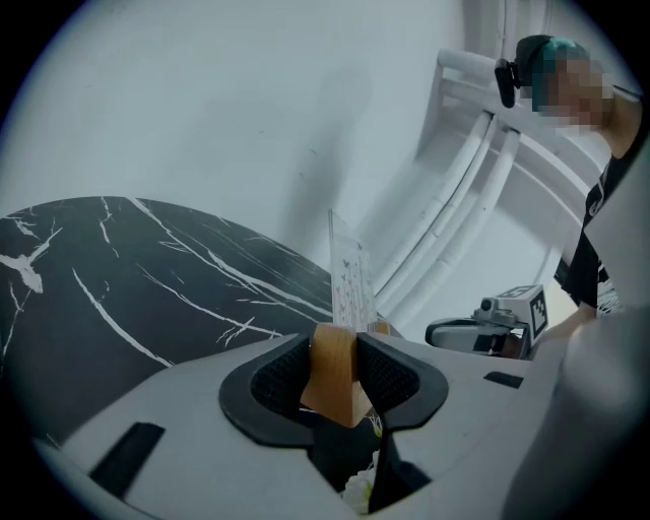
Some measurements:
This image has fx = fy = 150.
From the lens, the spot at 421,328 is about 0.601 metres away.
From where the picture was taken, the spot at 409,261 is about 0.608 metres away.
Between the spot at 399,273 and the spot at 364,273, the lens is nearest to the spot at 364,273.
Measured from the camera, the spot at 266,158 is 0.323 metres away.
Relative to the camera, the spot at 223,261 sits at a depth of 0.216 metres.
